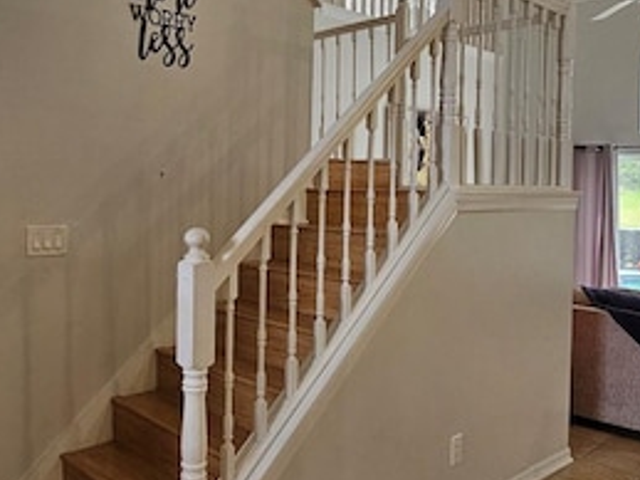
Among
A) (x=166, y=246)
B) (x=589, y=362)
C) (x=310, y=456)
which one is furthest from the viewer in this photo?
(x=589, y=362)

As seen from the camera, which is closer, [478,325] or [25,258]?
[25,258]

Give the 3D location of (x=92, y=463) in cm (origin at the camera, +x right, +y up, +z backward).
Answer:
(-89, -87, -260)

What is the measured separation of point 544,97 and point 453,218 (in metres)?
1.08

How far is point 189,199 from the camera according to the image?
3.08 m

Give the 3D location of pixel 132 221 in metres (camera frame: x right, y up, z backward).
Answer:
(-0.82, 0.08, -2.85)

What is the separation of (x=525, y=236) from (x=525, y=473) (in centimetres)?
119

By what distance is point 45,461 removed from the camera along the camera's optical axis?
8.66ft

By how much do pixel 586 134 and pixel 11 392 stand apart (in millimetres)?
7068

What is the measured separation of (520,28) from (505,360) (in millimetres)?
1581

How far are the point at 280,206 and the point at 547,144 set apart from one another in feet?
6.22

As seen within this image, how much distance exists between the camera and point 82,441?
9.01 ft

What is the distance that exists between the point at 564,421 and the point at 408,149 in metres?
1.91

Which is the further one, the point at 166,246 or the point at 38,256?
the point at 166,246

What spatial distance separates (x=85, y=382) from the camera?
9.04 ft

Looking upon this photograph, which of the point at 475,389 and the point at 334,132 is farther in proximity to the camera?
the point at 475,389

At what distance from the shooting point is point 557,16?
3.42m

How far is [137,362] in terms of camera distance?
2937 mm

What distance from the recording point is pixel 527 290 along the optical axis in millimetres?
3338

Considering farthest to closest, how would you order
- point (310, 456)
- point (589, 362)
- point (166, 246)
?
point (589, 362) → point (166, 246) → point (310, 456)

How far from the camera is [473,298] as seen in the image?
9.77 ft

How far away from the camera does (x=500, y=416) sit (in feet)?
10.6

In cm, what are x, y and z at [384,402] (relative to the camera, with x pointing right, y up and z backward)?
(23, -60, -257)
